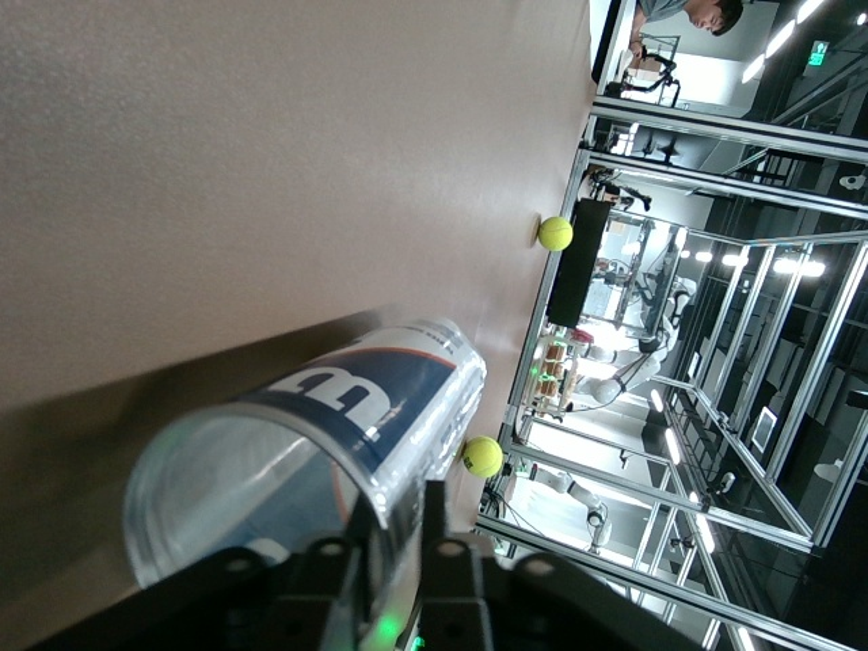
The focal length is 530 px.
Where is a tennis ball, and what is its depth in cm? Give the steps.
Location: (480, 455)
Edge pixels: (482, 437), (482, 478)
Apparent span = 478 - 437 = 41 px
Actual span ~ 6.7 cm
Distance = focal length * actual span / apparent span = 530 * 6.7 / 41 = 86.6 cm
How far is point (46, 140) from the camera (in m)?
0.107
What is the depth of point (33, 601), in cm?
13.5
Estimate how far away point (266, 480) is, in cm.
19.8
